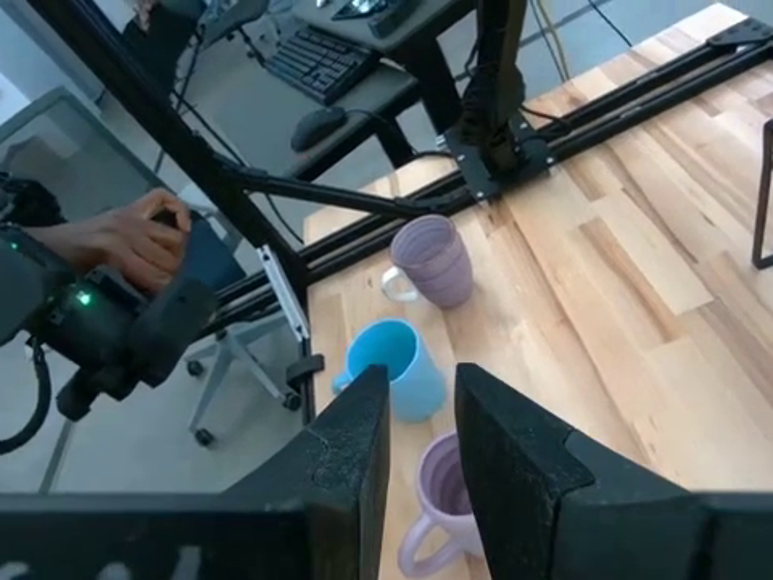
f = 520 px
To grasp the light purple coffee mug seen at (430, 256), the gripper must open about 10.1 centimeters.
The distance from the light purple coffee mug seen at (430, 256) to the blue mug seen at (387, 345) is 13.4 centimeters.
